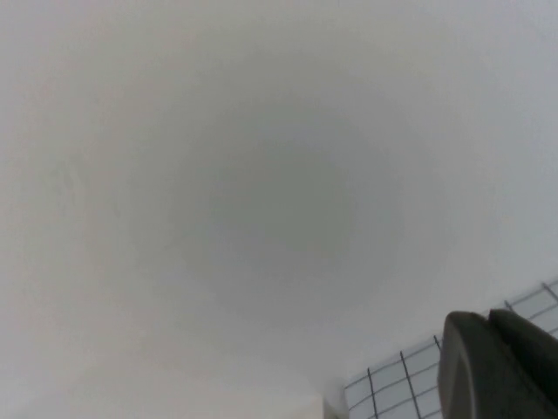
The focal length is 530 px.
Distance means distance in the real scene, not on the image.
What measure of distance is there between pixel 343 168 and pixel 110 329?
1.253 feet

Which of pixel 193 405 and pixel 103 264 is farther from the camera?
pixel 193 405

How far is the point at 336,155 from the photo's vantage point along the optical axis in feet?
2.06

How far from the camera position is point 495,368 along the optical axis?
8.6 centimetres

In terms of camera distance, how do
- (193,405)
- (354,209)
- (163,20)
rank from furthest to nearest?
(193,405)
(354,209)
(163,20)

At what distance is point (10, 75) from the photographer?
0.59m

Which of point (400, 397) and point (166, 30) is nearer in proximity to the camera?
point (166, 30)

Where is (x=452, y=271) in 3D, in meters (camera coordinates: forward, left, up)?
(0.685, -0.219, -0.073)

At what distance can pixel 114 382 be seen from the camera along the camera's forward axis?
0.76 metres

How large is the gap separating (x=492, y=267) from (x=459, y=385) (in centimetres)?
62.7

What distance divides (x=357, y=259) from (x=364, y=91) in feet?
0.70

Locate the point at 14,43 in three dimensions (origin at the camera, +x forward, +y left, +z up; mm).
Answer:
(575, 287, 185)

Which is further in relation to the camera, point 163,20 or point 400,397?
point 400,397

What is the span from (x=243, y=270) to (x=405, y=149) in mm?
254

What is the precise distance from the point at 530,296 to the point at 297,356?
1.041 feet

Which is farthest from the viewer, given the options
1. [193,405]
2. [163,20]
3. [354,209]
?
[193,405]

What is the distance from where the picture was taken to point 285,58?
58.3 cm

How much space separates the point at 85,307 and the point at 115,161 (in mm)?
212

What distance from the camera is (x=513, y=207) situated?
648 mm

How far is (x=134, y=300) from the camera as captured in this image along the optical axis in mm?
706

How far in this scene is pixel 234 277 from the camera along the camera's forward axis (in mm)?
695

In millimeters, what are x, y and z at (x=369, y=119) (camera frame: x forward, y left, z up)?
(608, -100, 110)

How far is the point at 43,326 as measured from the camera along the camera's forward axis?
28.48 inches
